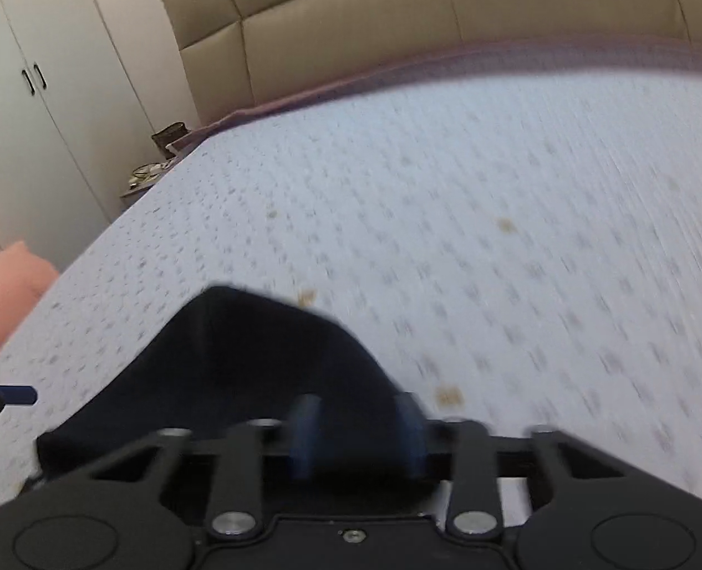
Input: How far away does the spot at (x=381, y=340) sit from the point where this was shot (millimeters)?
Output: 350
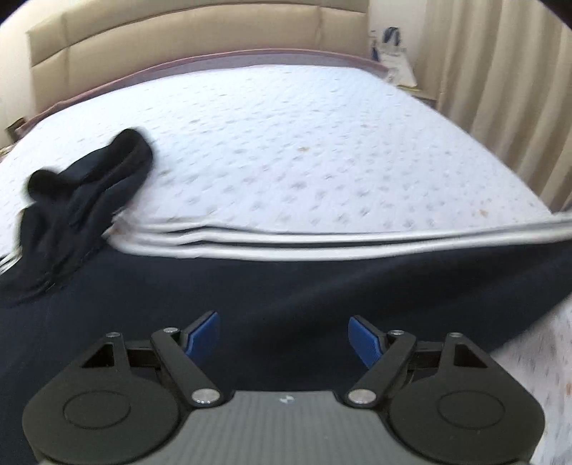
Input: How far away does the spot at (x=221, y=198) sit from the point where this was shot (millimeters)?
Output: 316
